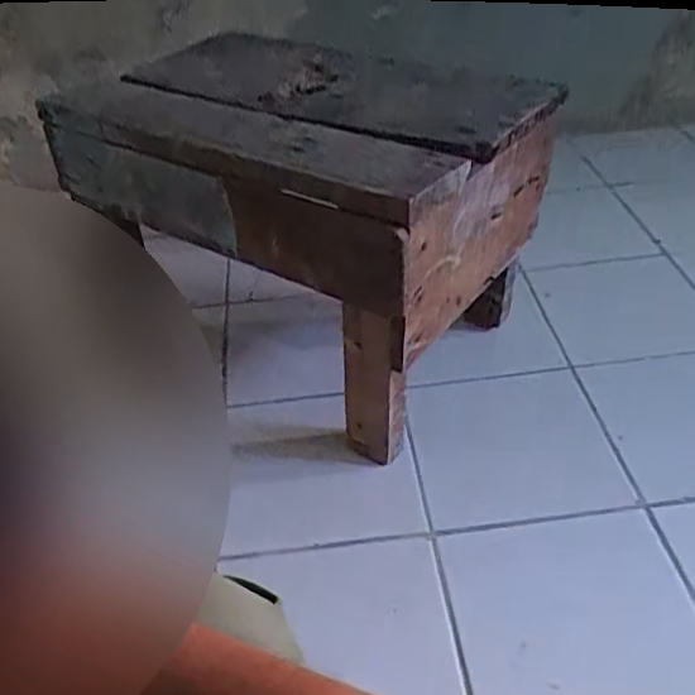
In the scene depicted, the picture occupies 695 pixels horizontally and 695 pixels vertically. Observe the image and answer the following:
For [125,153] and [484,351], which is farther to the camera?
[484,351]

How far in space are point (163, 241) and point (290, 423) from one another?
0.37 metres

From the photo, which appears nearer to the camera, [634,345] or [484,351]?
[484,351]

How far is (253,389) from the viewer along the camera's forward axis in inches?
35.63

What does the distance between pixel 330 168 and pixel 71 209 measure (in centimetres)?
75.1

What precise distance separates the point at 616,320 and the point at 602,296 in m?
0.05

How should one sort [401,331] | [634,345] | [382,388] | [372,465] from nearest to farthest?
[401,331] < [382,388] < [372,465] < [634,345]

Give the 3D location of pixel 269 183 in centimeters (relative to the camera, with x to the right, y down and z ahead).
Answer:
(-7.1, -15.0, 65.1)

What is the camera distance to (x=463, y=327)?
96.2 cm

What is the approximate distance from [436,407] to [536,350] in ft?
0.53

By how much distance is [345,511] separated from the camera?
0.80 m

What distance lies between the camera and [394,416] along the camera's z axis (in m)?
0.72

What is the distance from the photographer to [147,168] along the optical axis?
0.72m

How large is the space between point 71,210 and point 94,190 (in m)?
0.48

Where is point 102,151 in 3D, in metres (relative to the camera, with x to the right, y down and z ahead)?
(-0.262, -0.210, 0.759)

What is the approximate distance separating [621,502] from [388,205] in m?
0.41

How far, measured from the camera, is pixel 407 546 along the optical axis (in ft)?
2.35

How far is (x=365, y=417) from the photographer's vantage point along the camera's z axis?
74.7cm

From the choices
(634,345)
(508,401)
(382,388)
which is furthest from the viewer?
(634,345)

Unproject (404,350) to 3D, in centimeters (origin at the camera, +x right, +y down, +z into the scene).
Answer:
(5.3, 0.3, 65.0)

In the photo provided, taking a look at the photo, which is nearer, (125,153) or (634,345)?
(125,153)

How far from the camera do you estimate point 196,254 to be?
1024 mm

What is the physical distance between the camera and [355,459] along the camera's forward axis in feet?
2.60
